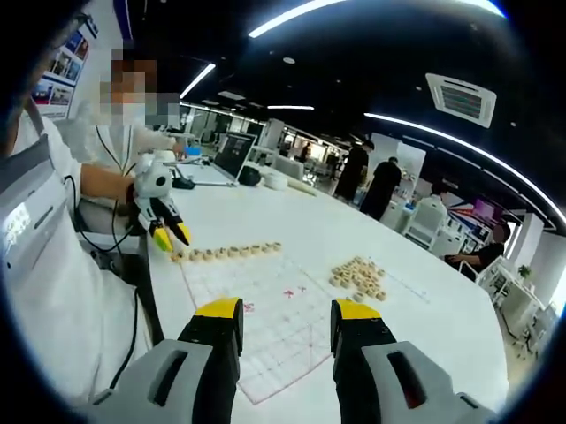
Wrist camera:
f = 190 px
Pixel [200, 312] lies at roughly 8.1 centimeters from the camera.
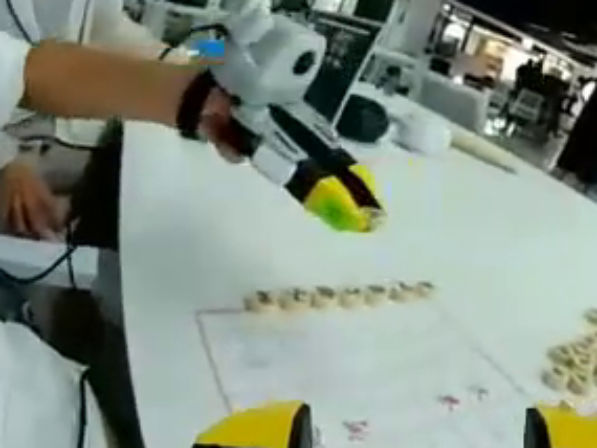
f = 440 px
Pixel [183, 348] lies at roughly 32.7 centimeters from the camera.
